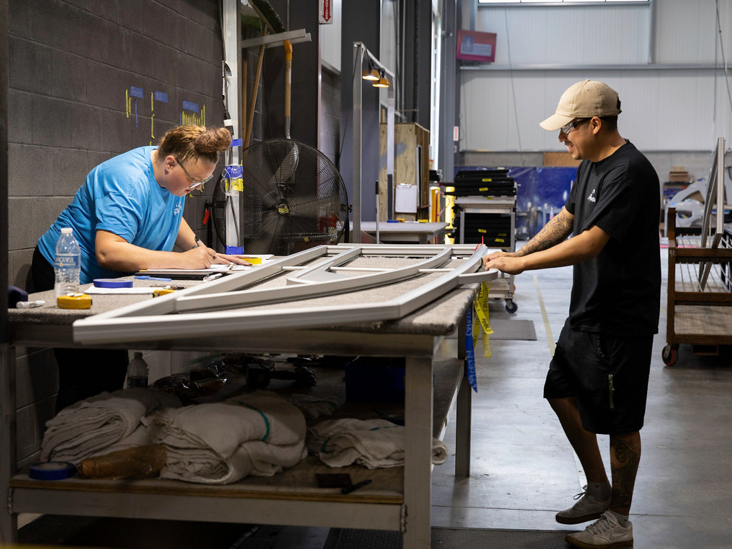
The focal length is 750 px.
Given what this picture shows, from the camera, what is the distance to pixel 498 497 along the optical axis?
10.2ft

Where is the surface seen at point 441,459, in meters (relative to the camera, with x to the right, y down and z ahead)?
(0.19, 0.45, 1.84)

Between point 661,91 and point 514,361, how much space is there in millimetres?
15868

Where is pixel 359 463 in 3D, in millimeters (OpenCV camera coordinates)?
(-16, 474, 1871)

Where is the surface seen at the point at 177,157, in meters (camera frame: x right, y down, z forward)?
(-0.67, -0.42, 2.66)

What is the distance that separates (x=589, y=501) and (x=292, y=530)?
3.64 ft

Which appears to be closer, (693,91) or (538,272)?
(538,272)

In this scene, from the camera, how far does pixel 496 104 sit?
19.8 meters

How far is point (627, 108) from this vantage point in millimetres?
19363

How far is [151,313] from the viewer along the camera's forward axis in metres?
1.60

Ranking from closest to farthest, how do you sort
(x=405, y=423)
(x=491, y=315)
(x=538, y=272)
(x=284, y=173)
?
(x=405, y=423), (x=284, y=173), (x=491, y=315), (x=538, y=272)

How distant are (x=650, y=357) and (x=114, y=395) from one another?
170 cm

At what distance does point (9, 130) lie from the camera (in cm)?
272

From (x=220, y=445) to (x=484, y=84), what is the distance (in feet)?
63.0

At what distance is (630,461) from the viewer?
2.57 metres

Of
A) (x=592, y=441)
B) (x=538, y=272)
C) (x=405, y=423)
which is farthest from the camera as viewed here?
(x=538, y=272)

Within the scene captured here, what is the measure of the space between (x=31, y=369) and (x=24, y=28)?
52.1 inches

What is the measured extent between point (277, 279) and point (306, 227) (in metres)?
1.78

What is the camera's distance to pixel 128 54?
11.9 feet

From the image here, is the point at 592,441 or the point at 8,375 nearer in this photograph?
the point at 8,375

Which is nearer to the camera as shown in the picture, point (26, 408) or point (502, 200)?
point (26, 408)

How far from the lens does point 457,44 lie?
19.1 metres

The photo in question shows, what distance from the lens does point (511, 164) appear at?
19841 millimetres
